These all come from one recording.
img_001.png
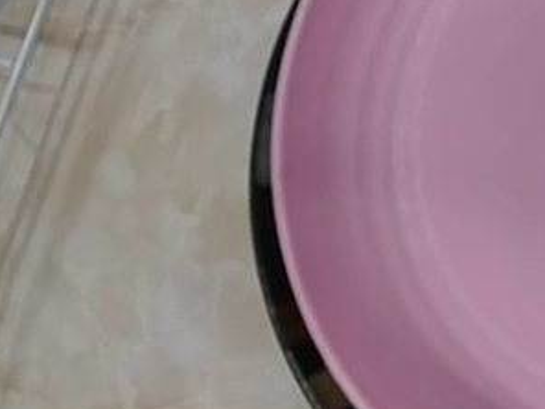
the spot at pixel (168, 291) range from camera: 30 cm
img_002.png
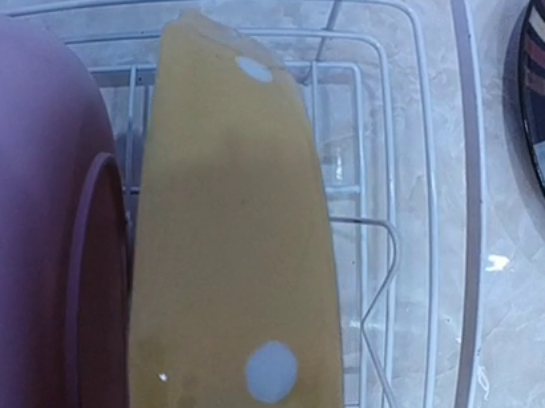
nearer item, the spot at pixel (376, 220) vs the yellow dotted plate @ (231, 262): The yellow dotted plate @ (231, 262)
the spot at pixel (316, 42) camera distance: 25 cm
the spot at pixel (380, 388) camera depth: 24 cm
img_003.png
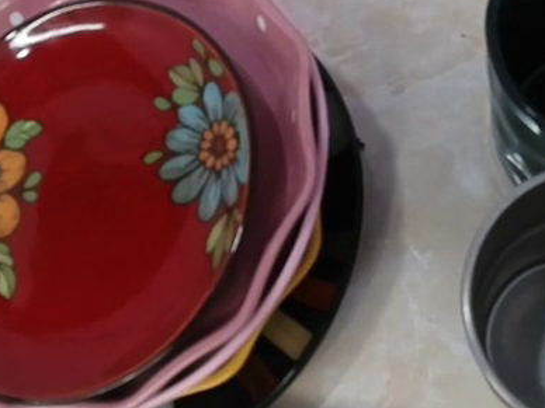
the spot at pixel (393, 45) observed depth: 32 cm
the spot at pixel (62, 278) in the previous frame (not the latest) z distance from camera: 8 cm
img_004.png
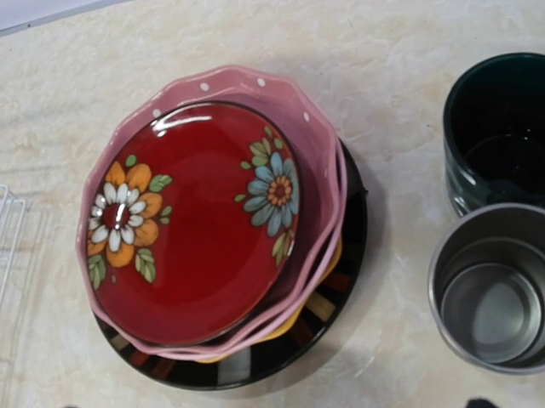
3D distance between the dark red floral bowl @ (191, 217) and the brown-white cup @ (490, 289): 19 cm
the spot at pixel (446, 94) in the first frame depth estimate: 23 cm
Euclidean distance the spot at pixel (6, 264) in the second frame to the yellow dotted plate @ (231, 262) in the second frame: 4 cm
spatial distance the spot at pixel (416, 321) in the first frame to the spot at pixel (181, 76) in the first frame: 14 cm
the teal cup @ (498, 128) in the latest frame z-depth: 26 cm
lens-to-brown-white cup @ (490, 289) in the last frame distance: 25 cm
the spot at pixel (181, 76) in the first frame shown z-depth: 32 cm
